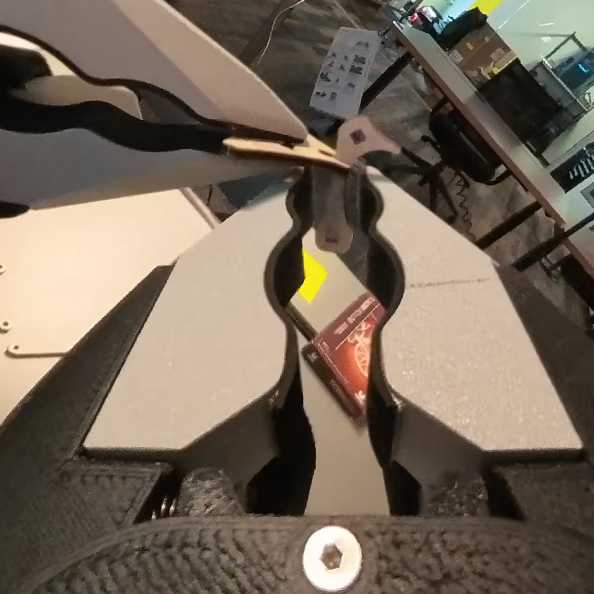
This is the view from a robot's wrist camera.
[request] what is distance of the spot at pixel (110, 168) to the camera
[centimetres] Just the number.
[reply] 11.4
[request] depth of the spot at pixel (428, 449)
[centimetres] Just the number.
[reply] 7.2
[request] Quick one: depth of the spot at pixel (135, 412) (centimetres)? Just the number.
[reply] 7.5
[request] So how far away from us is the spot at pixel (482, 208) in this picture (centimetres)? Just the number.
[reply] 400.8
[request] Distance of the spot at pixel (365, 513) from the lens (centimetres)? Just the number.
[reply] 50.1
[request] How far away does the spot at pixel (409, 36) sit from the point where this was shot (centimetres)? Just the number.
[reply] 215.5
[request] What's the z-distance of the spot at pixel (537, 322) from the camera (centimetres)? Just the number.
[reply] 8.2
